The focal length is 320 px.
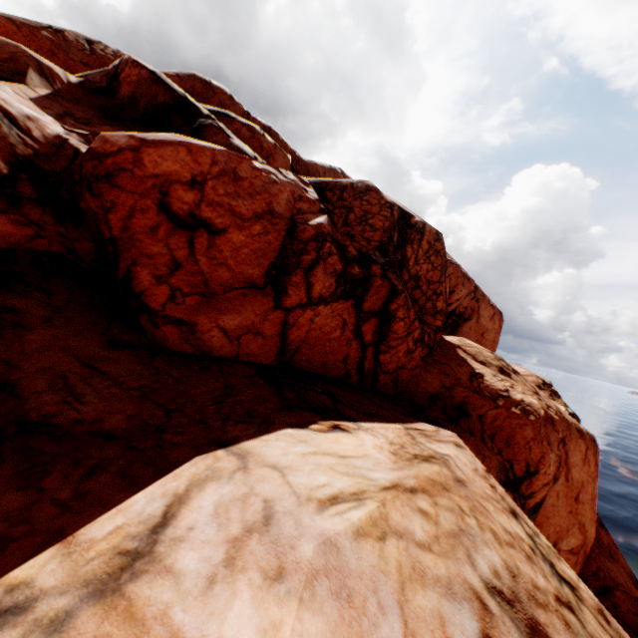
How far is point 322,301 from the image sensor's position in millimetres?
10086

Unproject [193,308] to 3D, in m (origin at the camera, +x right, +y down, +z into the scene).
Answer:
(-3.37, -0.28, 8.60)

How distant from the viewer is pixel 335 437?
18.1 ft

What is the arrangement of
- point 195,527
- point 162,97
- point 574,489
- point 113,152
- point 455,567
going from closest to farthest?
point 195,527 < point 455,567 < point 113,152 < point 162,97 < point 574,489

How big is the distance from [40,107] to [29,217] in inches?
231

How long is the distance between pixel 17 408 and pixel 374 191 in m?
12.6

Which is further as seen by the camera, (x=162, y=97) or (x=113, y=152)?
(x=162, y=97)

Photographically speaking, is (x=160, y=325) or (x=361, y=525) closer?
(x=361, y=525)

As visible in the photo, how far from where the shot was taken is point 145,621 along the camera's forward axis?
7.89ft

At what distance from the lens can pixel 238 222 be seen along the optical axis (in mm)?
9195

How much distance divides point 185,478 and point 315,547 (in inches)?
74.4

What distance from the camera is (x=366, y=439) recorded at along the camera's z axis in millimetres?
5551

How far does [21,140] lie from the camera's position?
902cm

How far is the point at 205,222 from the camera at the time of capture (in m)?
8.76

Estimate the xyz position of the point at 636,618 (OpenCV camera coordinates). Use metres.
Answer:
(17.34, 16.36, 17.42)

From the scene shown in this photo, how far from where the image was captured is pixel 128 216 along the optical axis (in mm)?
8031

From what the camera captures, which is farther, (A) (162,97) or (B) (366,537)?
(A) (162,97)

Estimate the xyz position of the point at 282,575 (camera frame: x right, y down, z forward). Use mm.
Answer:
(-310, 2186, 2717)

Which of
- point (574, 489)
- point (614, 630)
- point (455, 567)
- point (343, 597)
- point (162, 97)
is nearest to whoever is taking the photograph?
point (343, 597)

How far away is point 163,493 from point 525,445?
1416cm

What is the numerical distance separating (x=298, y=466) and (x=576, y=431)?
2193 centimetres

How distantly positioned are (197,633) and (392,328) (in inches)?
405

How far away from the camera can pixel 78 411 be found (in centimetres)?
504
